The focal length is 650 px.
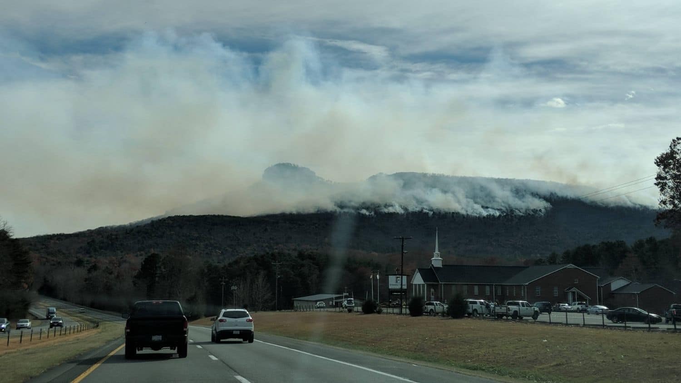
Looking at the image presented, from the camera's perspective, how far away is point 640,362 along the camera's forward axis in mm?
24078

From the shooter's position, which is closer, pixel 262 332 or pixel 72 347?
pixel 72 347

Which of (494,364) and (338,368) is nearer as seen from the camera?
(338,368)

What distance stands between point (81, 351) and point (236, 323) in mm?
7635

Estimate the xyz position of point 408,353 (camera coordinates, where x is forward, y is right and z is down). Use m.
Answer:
(32.84, 3.41, 8.14)

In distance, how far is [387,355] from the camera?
100.0ft

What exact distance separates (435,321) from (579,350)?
27.2 meters

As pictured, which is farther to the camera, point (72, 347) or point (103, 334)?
point (103, 334)

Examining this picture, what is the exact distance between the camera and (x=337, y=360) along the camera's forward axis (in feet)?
78.7

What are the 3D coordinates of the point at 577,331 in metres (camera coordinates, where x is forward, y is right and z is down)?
(37.81, 13.71, 8.11)

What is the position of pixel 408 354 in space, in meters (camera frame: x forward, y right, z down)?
(32.31, 3.38, 8.05)

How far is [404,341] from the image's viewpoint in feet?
126

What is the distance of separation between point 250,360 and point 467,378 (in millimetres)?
7863

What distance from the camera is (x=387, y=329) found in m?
48.5

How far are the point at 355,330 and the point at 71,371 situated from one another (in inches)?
1269

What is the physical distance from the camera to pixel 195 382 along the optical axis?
16.2 m

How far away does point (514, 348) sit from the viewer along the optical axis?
99.7ft

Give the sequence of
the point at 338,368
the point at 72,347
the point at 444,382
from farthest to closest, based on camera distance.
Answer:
the point at 72,347 > the point at 338,368 > the point at 444,382

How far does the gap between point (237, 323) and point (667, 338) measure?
70.7 ft

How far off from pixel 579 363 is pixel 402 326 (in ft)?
86.3

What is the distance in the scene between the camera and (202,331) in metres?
56.7

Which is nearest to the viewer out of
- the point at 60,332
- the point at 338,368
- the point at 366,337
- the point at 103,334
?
the point at 338,368

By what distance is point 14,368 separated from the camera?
68.4ft
